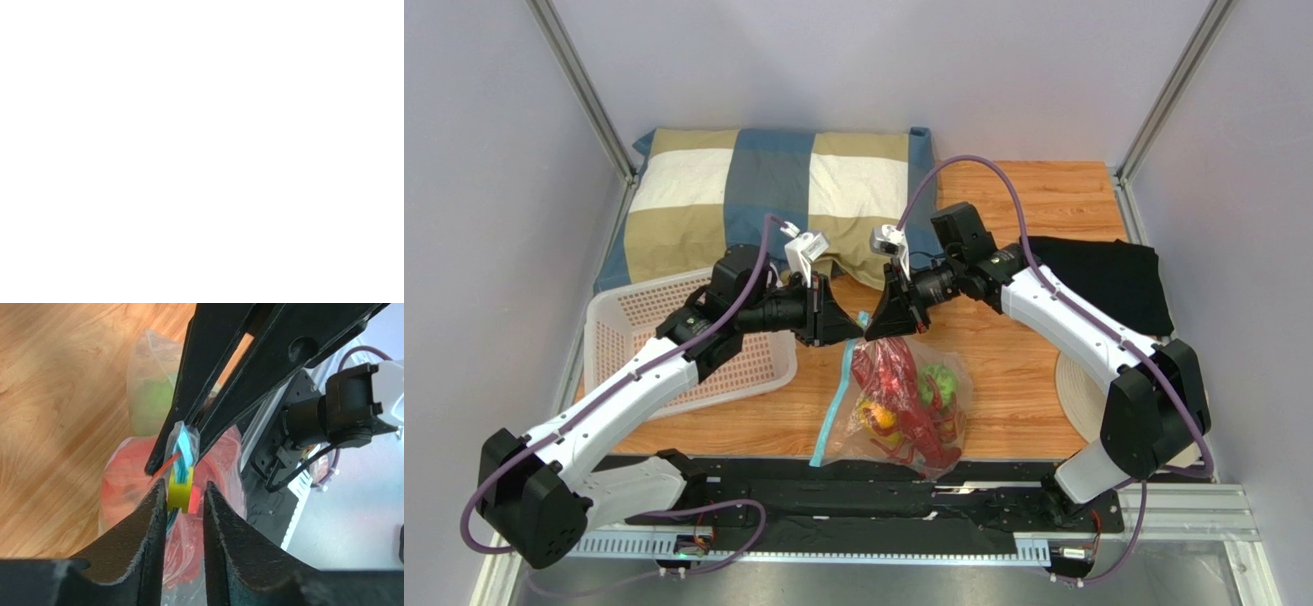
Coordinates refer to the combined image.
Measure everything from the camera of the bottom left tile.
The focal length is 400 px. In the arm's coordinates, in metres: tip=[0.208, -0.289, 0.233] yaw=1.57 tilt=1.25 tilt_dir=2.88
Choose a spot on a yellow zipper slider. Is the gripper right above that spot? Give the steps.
Yellow zipper slider: at (182, 488)
Where the gripper would land: (19, 523)
Gap right in the image ≈ -0.008 m (as if seen from straight overhead; perspective puts the point's pixel right of the landing spot)
Gap up in the image ≈ -0.001 m
Image right, in the arm's axes = (cos(yaw), sin(yaw)) = (cos(1.57), sin(1.57)) = (0.001, 1.000)
Image up, in the arm's axes = (-sin(yaw), cos(yaw)) = (-1.000, 0.001)
Move = gap right × image right + gap up × image up = -0.008 × (0.001, 1.000) + (-0.001) × (-1.000, 0.001) = (0.001, -0.008) m
New position = tip + move = (0.208, -0.289) + (0.001, -0.008) = (0.209, -0.297) m
Length of the move = √(0.001² + (-0.008)²) = 0.008 m
Lined up (within 0.02 m)? 0.008 < 0.02, so yes
